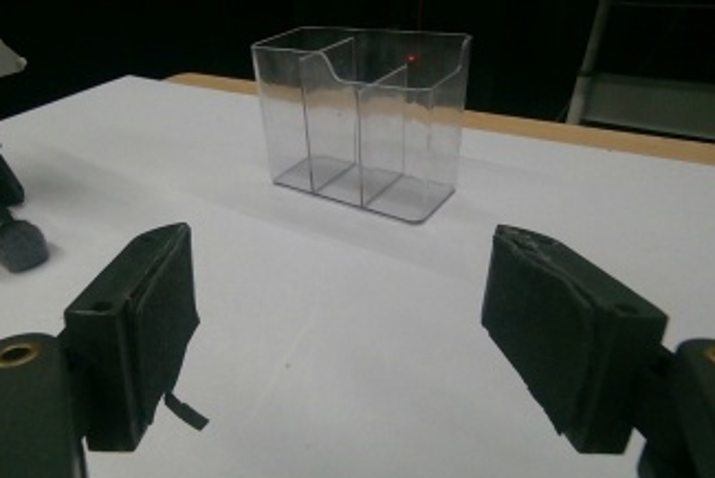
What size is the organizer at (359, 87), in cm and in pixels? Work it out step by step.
Physical size ≈ 13.2 cm
Opposite edges: (263, 118), (461, 129)
Size in the image = √((461 - 263)² + (129 - 118)²) = 198 px
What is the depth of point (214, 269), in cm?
28.6
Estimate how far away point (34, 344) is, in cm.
6.7
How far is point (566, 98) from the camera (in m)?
1.58
